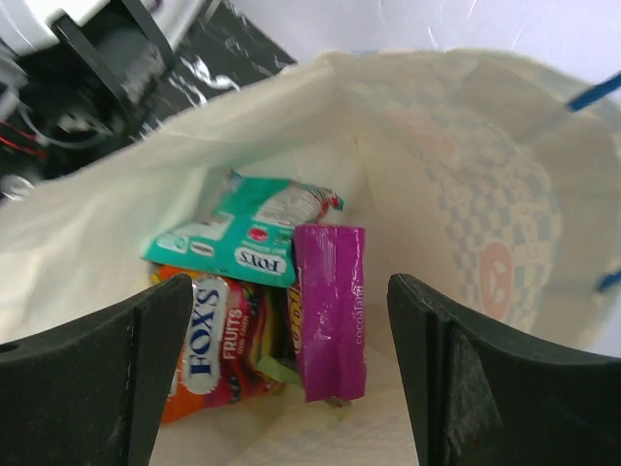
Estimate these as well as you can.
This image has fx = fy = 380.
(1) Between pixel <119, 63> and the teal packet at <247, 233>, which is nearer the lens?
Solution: Pixel <119, 63>.
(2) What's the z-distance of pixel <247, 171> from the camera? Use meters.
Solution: 0.41 meters.
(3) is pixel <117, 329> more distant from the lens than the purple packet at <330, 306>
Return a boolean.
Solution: False
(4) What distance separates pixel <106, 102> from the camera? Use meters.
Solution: 0.24 meters.
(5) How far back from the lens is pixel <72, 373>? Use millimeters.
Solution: 70 millimeters.
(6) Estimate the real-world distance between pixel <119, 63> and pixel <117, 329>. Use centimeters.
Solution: 22 centimeters.
